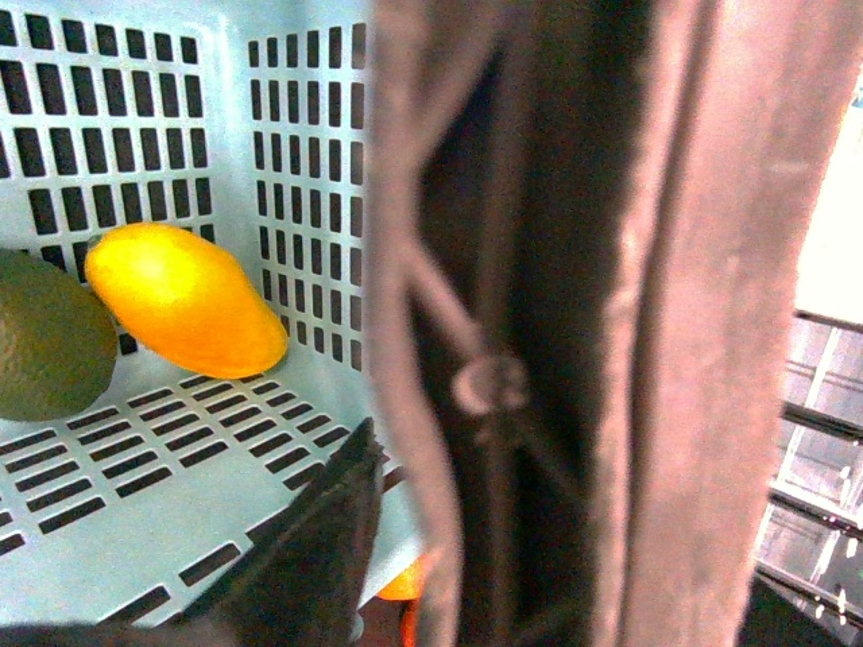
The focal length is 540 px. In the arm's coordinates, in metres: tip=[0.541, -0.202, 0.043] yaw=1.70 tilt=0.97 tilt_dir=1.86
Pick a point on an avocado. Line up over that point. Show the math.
Avocado: pixel (58, 337)
Going straight down, the gripper lands at: (13, 259)
Offset right in the picture ≈ 0.002 m
Offset up in the picture ≈ -0.030 m
Picture right, in the arm's axes = (cos(yaw), sin(yaw)) = (cos(1.70), sin(1.70)) = (-0.129, 0.992)
Picture up, in the arm's axes = (-sin(yaw), cos(yaw)) = (-0.992, -0.129)
Move = offset right · picture right + offset up · picture up = 0.002 · (-0.129, 0.992) + (-0.030) · (-0.992, -0.129) = (0.030, 0.006) m
Target = tip + move = (0.541, -0.202) + (0.030, 0.006) = (0.571, -0.196) m
Length of the move = √(0.030² + 0.006²) = 0.031 m
Lined up to begin with (within 0.02 m)? 0.031 ≥ 0.02, so no
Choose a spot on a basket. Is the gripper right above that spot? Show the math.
Basket: pixel (205, 117)
Going straight down, the gripper lands at: (13, 259)
Offset right in the picture ≈ 0.118 m
Offset up in the picture ≈ 0.051 m
Picture right, in the arm's axes = (cos(yaw), sin(yaw)) = (cos(1.70), sin(1.70)) = (-0.129, 0.992)
Picture up, in the arm's axes = (-sin(yaw), cos(yaw)) = (-0.992, -0.129)
Move = offset right · picture right + offset up · picture up = 0.118 · (-0.129, 0.992) + 0.051 · (-0.992, -0.129) = (-0.066, 0.110) m
Target = tip + move = (0.541, -0.202) + (-0.066, 0.110) = (0.475, -0.092) m
Length of the move = √((-0.066)² + 0.110²) = 0.128 m
Lined up (within 0.02 m)? 0.128 ≥ 0.02, so no
